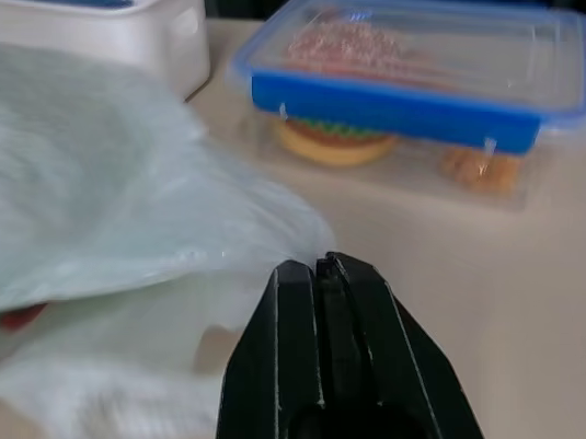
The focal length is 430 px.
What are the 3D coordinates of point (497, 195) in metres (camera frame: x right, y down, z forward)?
(0.135, -0.016, 0.291)

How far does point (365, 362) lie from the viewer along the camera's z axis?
6.1 centimetres

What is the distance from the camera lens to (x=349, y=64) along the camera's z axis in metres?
0.270

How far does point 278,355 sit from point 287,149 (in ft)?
0.923

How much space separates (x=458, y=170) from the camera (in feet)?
0.985

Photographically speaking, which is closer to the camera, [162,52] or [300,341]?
[300,341]

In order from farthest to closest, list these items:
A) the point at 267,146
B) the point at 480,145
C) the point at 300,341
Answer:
the point at 267,146
the point at 480,145
the point at 300,341

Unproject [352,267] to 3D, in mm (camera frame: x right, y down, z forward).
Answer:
(11, 9, 81)

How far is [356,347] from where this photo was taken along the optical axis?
0.211ft

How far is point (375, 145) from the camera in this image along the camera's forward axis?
294mm

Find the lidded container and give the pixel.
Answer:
(422, 66)

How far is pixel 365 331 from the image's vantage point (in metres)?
0.064

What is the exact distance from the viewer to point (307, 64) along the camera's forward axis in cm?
26.8

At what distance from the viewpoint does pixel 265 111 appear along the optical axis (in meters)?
0.250

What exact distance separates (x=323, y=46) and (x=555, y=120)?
0.474ft

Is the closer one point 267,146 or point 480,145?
point 480,145

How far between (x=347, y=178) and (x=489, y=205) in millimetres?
94
